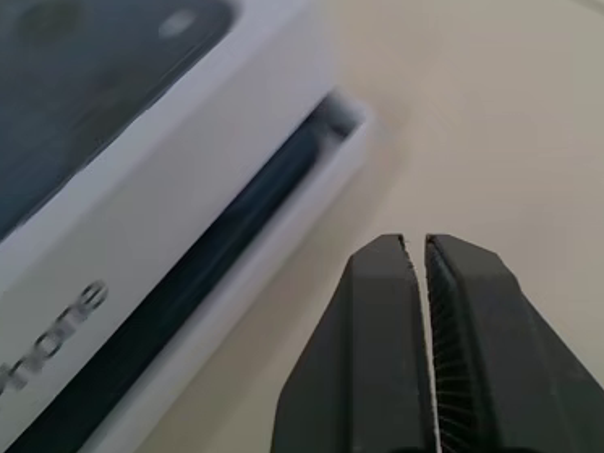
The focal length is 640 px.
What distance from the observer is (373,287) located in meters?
0.077

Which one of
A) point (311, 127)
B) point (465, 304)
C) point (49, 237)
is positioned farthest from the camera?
point (311, 127)

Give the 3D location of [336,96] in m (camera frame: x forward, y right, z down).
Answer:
(0.167, 0.009, -0.034)

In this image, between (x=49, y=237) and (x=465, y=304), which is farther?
(x=49, y=237)

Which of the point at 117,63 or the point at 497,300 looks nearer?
the point at 497,300

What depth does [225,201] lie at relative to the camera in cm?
14.0

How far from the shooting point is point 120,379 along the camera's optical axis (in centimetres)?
12.3

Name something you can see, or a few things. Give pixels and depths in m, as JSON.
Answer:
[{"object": "white box", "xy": [347, 127], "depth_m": 0.169}]

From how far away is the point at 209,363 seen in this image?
146 millimetres

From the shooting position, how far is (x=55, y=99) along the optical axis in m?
0.130

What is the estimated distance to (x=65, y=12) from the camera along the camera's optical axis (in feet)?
0.486

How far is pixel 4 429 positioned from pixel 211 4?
95 millimetres

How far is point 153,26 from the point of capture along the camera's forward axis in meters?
0.141

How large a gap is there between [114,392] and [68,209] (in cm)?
3.6

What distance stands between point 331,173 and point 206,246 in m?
0.041

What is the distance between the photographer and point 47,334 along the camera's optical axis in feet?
0.366

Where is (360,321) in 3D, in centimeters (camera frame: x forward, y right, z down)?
(7.1, 0.7, 1.1)

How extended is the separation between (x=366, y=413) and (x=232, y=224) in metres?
0.087
